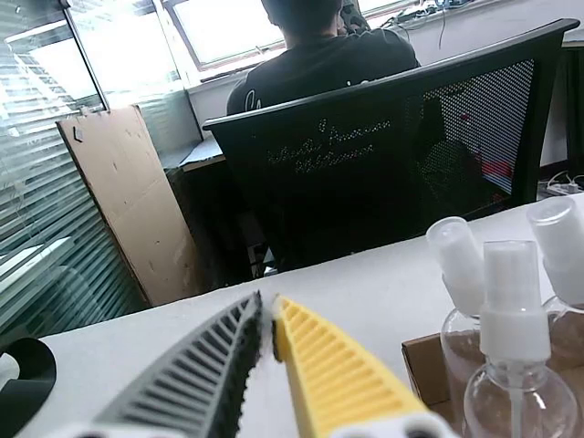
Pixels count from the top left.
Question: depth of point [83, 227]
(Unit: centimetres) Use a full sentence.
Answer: By my estimate, point [83, 227] is 106.6 centimeters from the camera.

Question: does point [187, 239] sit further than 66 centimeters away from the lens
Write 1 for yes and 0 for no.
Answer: 1

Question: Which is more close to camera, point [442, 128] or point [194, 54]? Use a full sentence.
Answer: Of point [442, 128] and point [194, 54], the camera is closer to point [442, 128].

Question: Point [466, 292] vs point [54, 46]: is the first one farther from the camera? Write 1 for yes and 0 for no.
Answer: 0

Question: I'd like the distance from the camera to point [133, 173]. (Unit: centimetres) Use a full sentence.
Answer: The camera is separated from point [133, 173] by 117.6 centimeters.

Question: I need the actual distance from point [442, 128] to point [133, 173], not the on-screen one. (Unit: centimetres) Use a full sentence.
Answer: The Euclidean distance from point [442, 128] to point [133, 173] measures 90.1 centimeters.

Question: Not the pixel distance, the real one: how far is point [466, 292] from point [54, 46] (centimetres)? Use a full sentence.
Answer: The Euclidean distance from point [466, 292] to point [54, 46] measures 125.5 centimeters.

